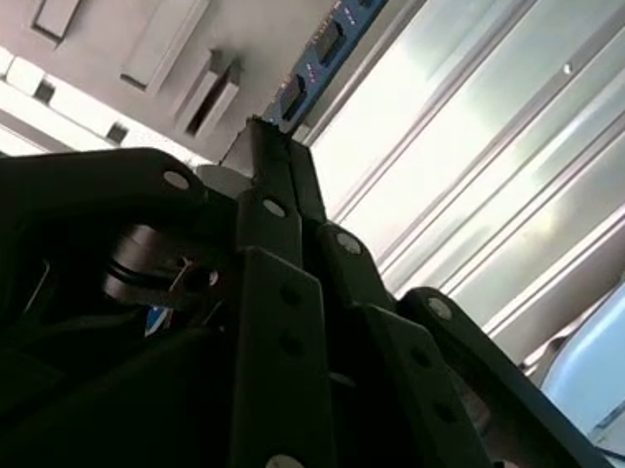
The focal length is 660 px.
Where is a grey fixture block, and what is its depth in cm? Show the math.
Position in the image: (183, 4)
Endpoints: (150, 18), (187, 39)
Size in the image = √((187 - 150)² + (39 - 18)²) = 43 px
Physical size ≈ 1.8 cm
Distance = focal length · physical size / size in the image = 660 · 1.8 / 43 = 27.6 cm
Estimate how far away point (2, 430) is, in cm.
6.4
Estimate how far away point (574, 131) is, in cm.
31.1
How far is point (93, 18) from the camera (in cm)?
28.8
